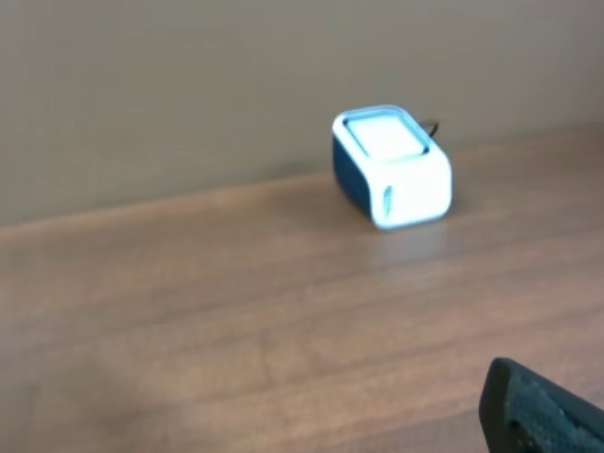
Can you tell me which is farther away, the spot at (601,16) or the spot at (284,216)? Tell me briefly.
Looks like the spot at (601,16).

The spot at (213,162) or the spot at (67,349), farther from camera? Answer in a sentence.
The spot at (213,162) sits farther back.

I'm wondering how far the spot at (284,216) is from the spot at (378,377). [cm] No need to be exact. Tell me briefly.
Estimated: 25 cm.

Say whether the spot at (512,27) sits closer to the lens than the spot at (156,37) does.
no

